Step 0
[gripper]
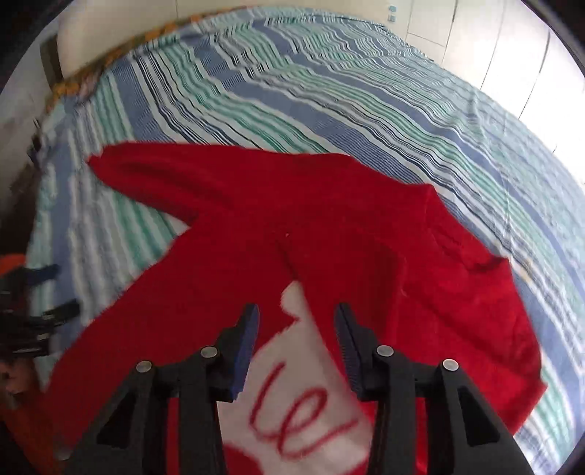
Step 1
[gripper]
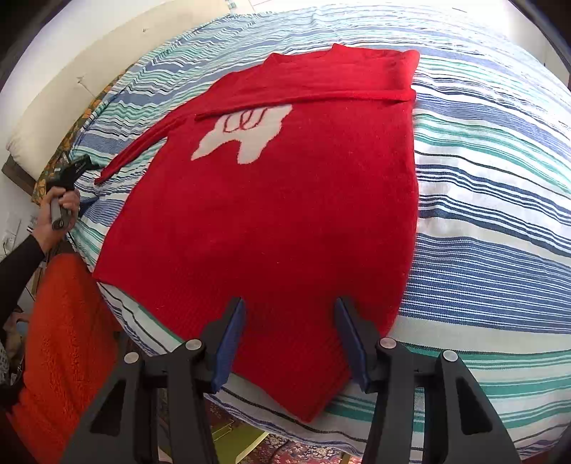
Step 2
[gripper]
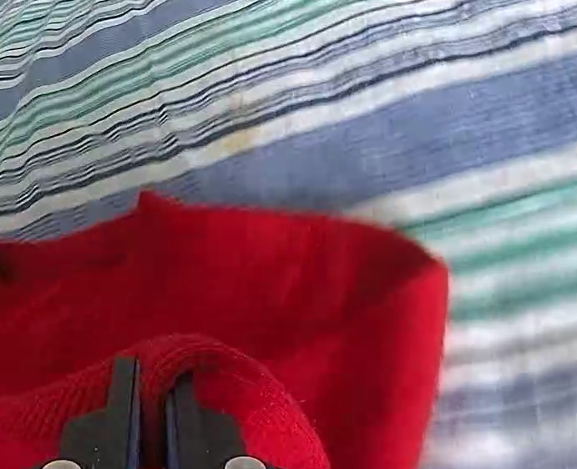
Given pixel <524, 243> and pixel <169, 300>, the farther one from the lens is pixel <169, 300>.
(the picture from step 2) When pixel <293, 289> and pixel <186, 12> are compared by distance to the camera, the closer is pixel <293, 289>.
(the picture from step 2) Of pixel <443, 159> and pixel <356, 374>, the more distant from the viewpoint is pixel <443, 159>.
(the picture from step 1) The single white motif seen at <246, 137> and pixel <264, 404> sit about 22 centimetres from each other.
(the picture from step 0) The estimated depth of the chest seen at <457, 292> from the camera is 15 centimetres.
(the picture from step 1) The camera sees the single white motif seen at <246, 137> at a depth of 19 centimetres.
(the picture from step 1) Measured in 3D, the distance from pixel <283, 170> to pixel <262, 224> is 5 centimetres.
